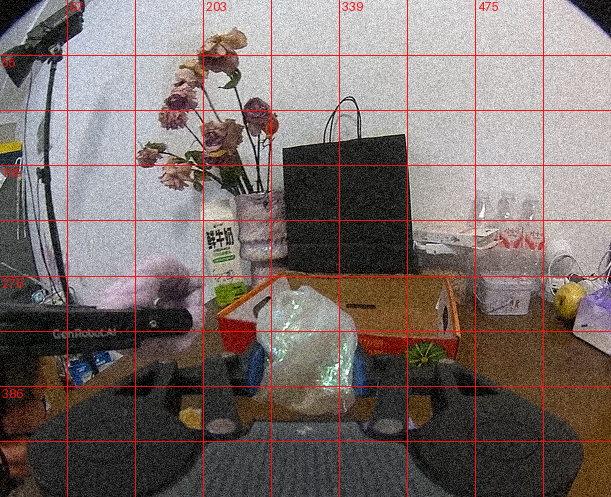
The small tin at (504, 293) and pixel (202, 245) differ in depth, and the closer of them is the small tin at (504, 293).
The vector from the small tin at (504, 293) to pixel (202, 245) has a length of 79 cm.
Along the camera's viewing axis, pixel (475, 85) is 43 cm out.
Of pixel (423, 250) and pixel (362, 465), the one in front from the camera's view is pixel (362, 465).
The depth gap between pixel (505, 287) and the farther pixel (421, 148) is 11 cm.
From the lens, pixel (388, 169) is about 46 cm away.
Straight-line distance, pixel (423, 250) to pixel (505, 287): 17 cm.
